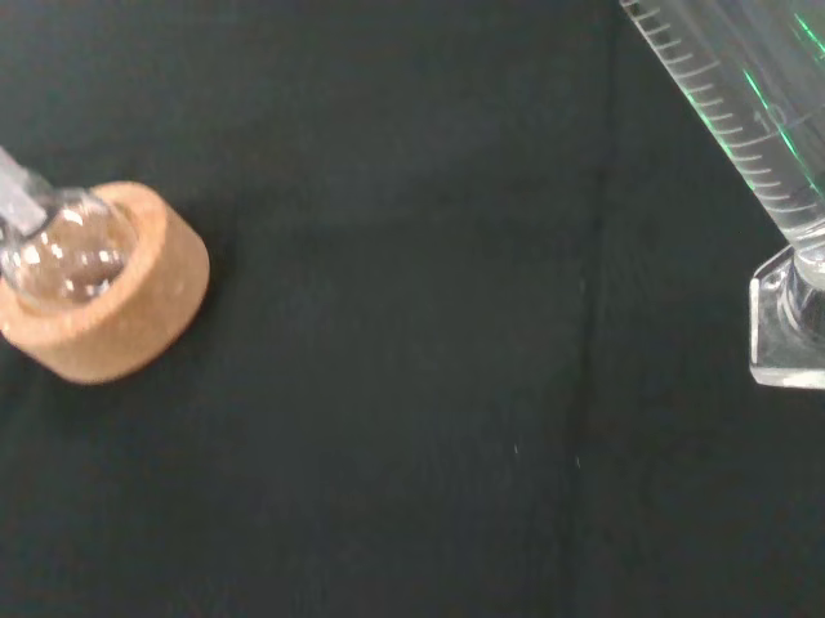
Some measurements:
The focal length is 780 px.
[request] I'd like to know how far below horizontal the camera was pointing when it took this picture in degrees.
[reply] 50 deg
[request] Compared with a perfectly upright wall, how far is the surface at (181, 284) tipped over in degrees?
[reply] 10 deg
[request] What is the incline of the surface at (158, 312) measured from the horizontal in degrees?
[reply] 81 deg
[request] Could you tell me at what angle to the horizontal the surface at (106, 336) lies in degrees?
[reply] 82 deg
